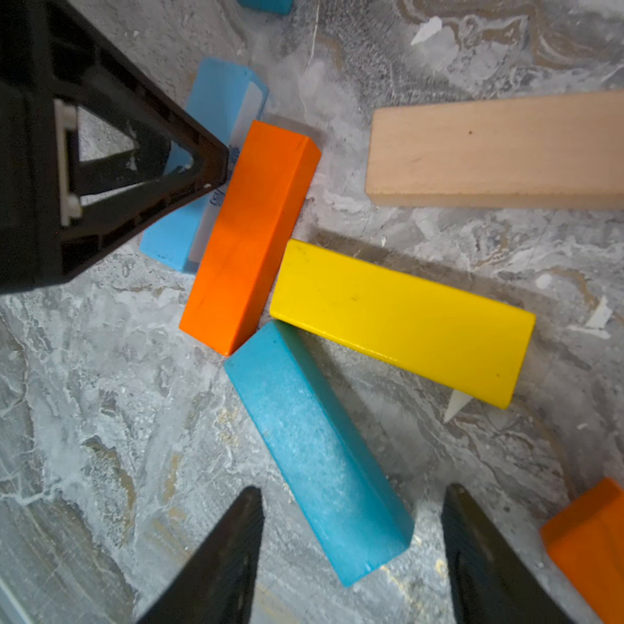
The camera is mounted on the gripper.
Operator: Estimate how much forward motion is left before the fingertips draw level with the teal bar at (314, 442). Roughly is fine.
Robot: Around 3 centimeters
Operator: How much more must the gripper move forward for its fingers to be level with the orange bar at (249, 232)? Roughly is fine.
Robot: Around 8 centimeters
Operator: hand lined up w/ the yellow bar at (401, 321) to within 1.4 centimeters? Write 1 for yes and 0 for no.
Robot: 0
Operator: Which side of the fingers is the plain tan bar at (519, 146) on, and how far over? Roughly is fine.
Robot: Right 5 centimeters
Operator: Up-down offset from the TCP line to the orange bar at (249, 232), per the wrist camera? Roughly is fine.
Robot: Up 5 centimeters
Operator: The gripper needs to line up with the orange bar at (249, 232); what side-to-side move does that take? Roughly is fine.
Robot: Left 4 centimeters
Operator: does the gripper's pointing line pass within 3 centimeters of the teal bar at (314, 442)
Write 1 for yes and 0 for no.
Robot: 1
Operator: The plain tan bar at (519, 146) — how far ahead of the fingertips along the approach axis? Roughly is fine.
Robot: Around 6 centimeters
